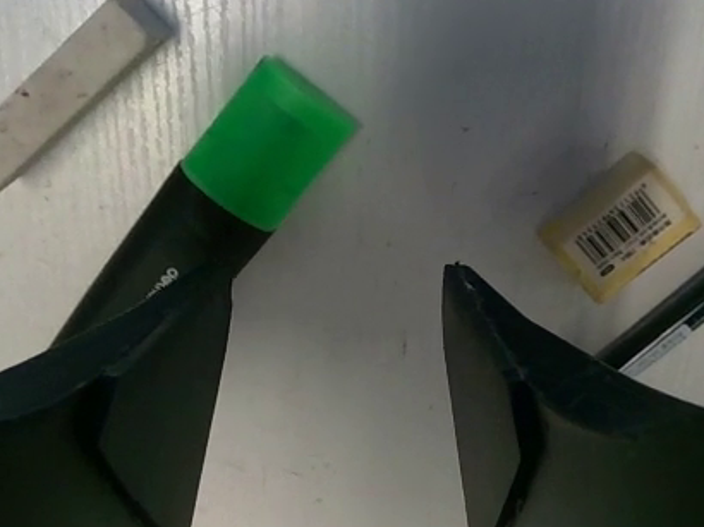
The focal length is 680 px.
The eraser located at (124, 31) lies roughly 7 cm from the fingertips.
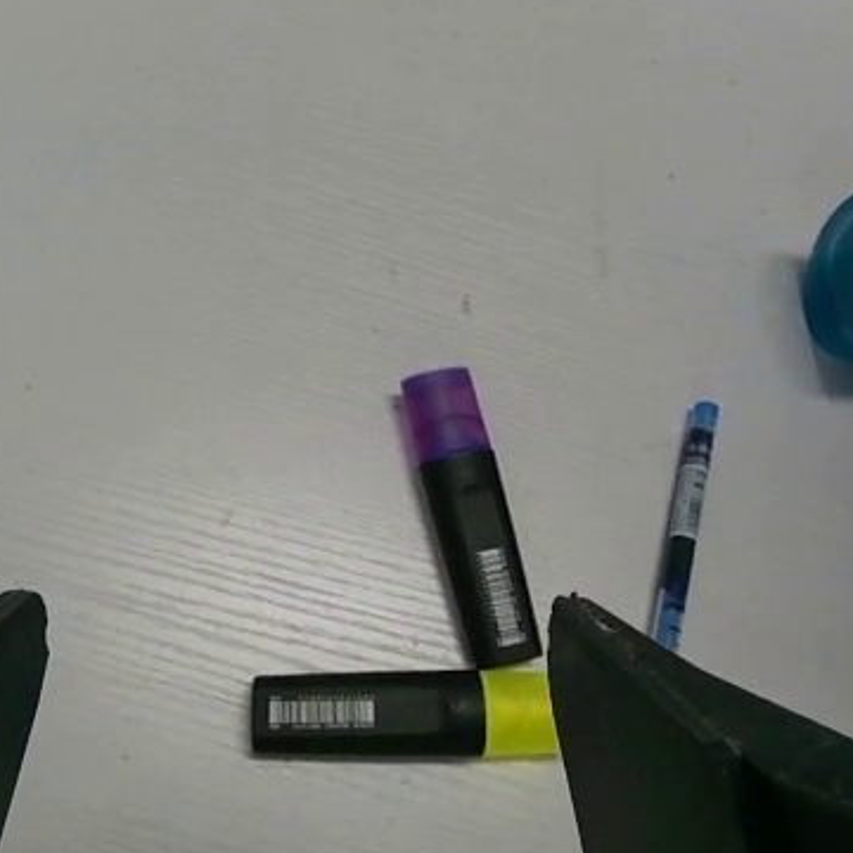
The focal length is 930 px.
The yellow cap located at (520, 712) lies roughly 16 cm from the fingertips.
